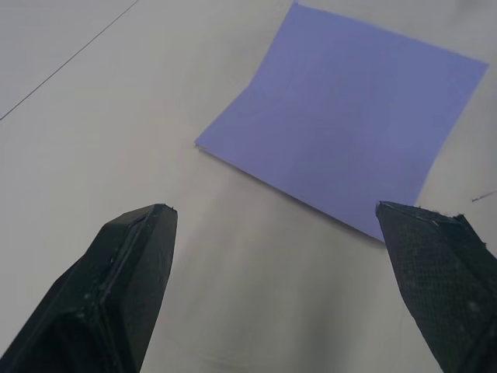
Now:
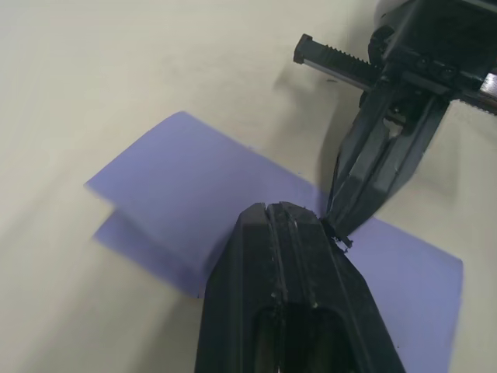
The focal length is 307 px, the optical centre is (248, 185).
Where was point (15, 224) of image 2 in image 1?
[163, 151]
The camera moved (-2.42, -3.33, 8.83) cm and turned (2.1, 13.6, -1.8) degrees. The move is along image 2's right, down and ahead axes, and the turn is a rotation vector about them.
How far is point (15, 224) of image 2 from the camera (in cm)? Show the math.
Match in image 1: (163, 151)
Lens distortion: too large to triangulate
Depth by eye ≈ 11.0 cm
